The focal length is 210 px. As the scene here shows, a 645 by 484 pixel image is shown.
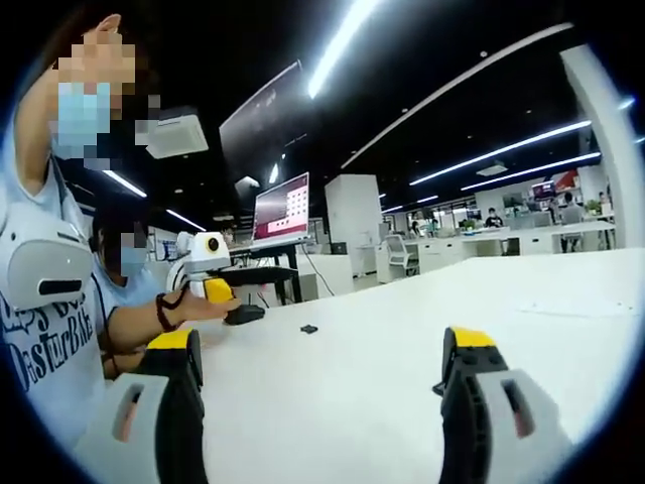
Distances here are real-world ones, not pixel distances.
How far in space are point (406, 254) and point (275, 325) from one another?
3055 mm

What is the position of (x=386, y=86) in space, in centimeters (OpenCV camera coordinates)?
(78.7, -191.9, 206.1)

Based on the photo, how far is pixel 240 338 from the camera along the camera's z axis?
13.47 inches

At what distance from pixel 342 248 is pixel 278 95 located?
428.7 cm

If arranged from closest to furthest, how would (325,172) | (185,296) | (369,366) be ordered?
(369,366), (185,296), (325,172)

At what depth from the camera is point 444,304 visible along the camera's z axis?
372mm

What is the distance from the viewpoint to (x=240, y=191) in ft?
4.54

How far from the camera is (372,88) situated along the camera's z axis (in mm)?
2115

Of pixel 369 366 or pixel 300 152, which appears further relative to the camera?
pixel 300 152

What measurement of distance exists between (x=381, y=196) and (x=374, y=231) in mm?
1157

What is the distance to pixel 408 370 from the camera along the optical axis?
0.633ft

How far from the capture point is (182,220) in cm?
485.6

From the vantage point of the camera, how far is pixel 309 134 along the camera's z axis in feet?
2.25

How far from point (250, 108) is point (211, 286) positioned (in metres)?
0.87

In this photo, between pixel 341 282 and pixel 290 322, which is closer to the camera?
pixel 290 322

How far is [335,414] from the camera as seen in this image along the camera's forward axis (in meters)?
0.14

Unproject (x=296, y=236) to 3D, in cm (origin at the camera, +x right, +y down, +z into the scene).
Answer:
(-9.5, -1.2, 75.6)

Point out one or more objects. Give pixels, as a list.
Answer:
- person [60, 313]
